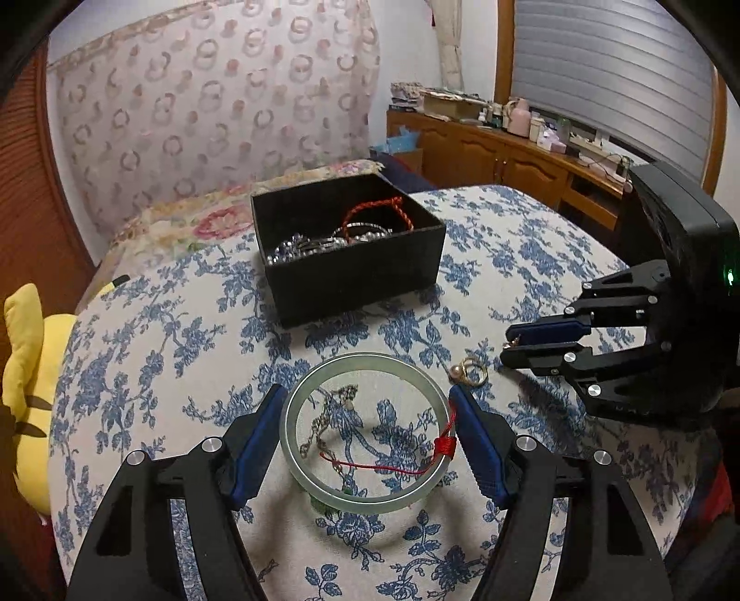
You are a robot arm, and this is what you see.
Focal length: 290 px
1. Checking: how far is the surface at 292,111 from my camera right now? In cm, please.
154.1 centimeters
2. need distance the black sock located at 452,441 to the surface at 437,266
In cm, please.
I don't see the black sock anywhere in the frame.
3. What's the depth to the floral worktop located at 153,351? In cm, please.
17.9 centimeters
4. Tell me the distance from the viewpoint to the surface at 499,173. In cm, please.
127.1 centimeters
